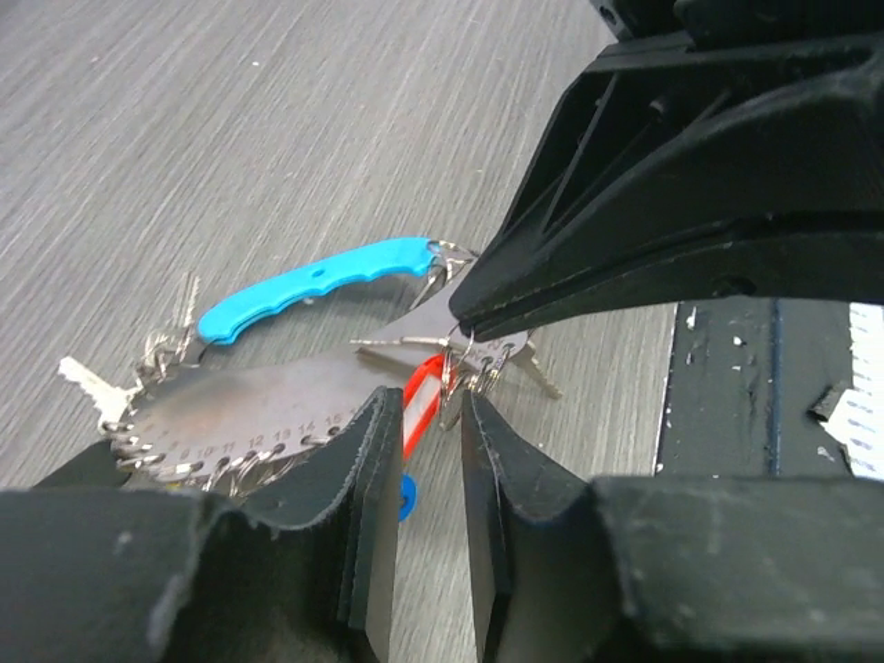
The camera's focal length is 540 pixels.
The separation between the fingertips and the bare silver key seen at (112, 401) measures 16.4 centimetres.
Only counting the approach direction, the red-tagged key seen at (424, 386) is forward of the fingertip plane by 2.1 centimetres.
